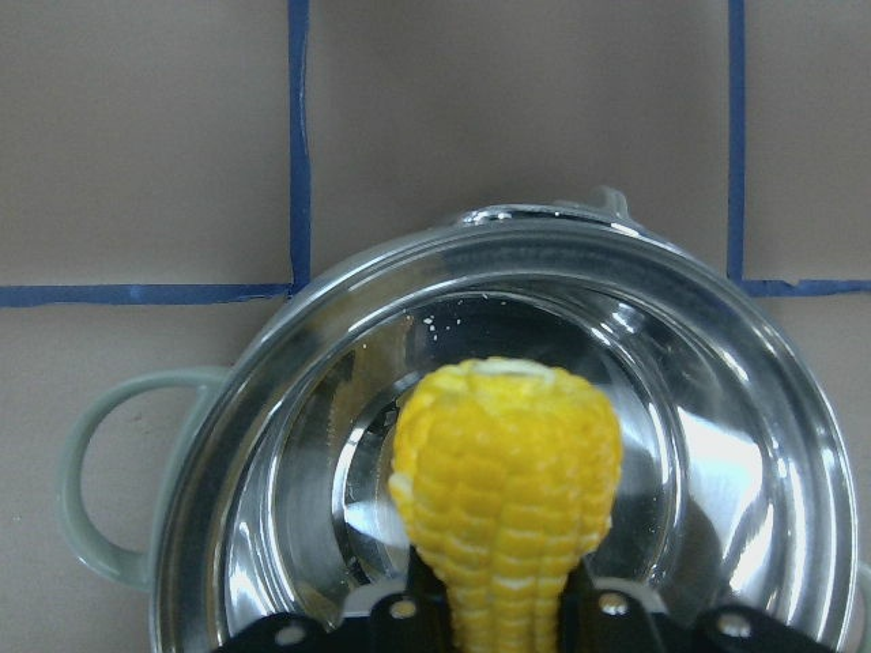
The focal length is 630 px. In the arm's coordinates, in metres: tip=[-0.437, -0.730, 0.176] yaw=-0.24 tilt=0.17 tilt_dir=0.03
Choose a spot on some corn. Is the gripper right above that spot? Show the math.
Corn: pixel (509, 452)
Spot straight below the gripper: (488, 554)
Error right in the picture ≈ -0.004 m
Error up in the picture ≈ 0.036 m
Picture right, in the arm's axes = (cos(yaw), sin(yaw)) = (cos(-0.24), sin(-0.24)) = (0.971, -0.238)
Picture up, in the arm's axes = (-sin(yaw), cos(yaw)) = (0.238, 0.971)
Move = error right × picture right + error up × picture up = -0.004 × (0.971, -0.238) + 0.036 × (0.238, 0.971) = (0.005, 0.036) m
New position = tip + move = (-0.437, -0.730) + (0.005, 0.036) = (-0.432, -0.694) m
Distance to move = √(0.005² + 0.036²) = 0.036 m
Lined up (within 0.02 m)? 0.036 ≥ 0.02, so no
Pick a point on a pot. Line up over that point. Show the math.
Pot: pixel (276, 520)
Spot straight below the gripper: (488, 554)
Error right in the picture ≈ -0.061 m
Error up in the picture ≈ -0.023 m (measured parallel to the ground, though from here the point appears above the landing spot)
Picture right, in the arm's axes = (cos(yaw), sin(yaw)) = (cos(-0.24), sin(-0.24)) = (0.971, -0.238)
Picture up, in the arm's axes = (-sin(yaw), cos(yaw)) = (0.238, 0.971)
Move = error right × picture right + error up × picture up = -0.061 × (0.971, -0.238) + (-0.023) × (0.238, 0.971) = (-0.065, -0.008) m
New position = tip + move = (-0.437, -0.730) + (-0.065, -0.008) = (-0.502, -0.738) m
Distance to move = √((-0.065)² + (-0.008)²) = 0.065 m
Lined up before moving (within 0.02 m)? 0.065 ≥ 0.02, so no
